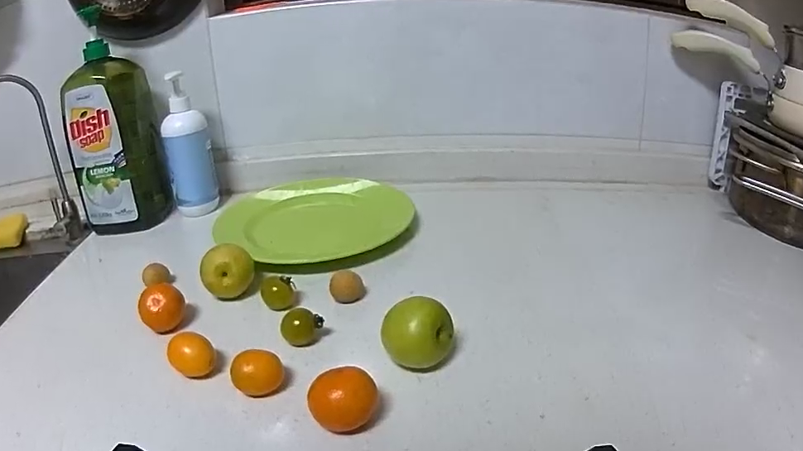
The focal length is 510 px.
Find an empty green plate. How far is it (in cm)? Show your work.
Location: (314, 222)
Endpoints: (212, 237), (416, 211)
Apparent size = √((416 - 212)² + (237 - 211)²) = 206 px
Physical size ≈ 22.1 cm
Distance = focal length × physical size / apparent size = 510 × 22.1 / 206 = 54.7 cm
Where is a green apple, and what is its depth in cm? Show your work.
Location: (417, 333)
Endpoints: (418, 295), (418, 371)
Apparent size = 371 - 295 = 76 px
Physical size ≈ 5.1 cm
Distance = focal length × physical size / apparent size = 510 × 5.1 / 76 = 34.2 cm
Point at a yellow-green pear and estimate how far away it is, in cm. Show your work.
Location: (227, 271)
Endpoints: (199, 271), (255, 271)
Apparent size = 255 - 199 = 56 px
Physical size ≈ 5.0 cm
Distance = focal length × physical size / apparent size = 510 × 5.0 / 56 = 45.5 cm
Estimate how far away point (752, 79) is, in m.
0.546
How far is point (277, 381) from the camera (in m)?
0.337
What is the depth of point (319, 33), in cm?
58.8
